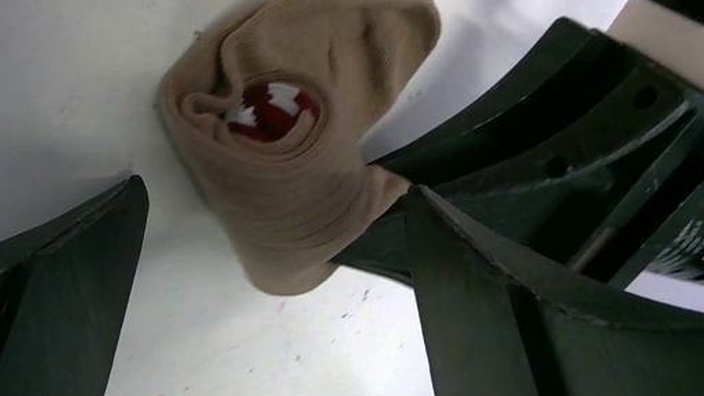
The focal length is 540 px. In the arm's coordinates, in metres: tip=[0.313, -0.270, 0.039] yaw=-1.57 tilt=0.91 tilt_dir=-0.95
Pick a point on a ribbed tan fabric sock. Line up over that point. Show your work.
Ribbed tan fabric sock: pixel (294, 198)
Spot straight below the gripper: (253, 183)
Offset right in the image ~ 0.012 m
Offset up in the image ~ -0.008 m
Image right, in the arm's axes = (cos(yaw), sin(yaw)) = (cos(-1.57), sin(-1.57)) = (0.001, -1.000)
Image up, in the arm's axes = (-sin(yaw), cos(yaw)) = (1.000, 0.001)
Move = offset right * image right + offset up * image up = 0.012 * (0.001, -1.000) + (-0.008) * (1.000, 0.001) = (-0.008, -0.012) m
New position = tip + move = (0.313, -0.270) + (-0.008, -0.012) = (0.305, -0.282) m
Distance to move = sqrt((-0.008)**2 + (-0.012)**2) = 0.014 m
Lined up to begin with (within 0.02 m)? 0.014 < 0.02, so yes
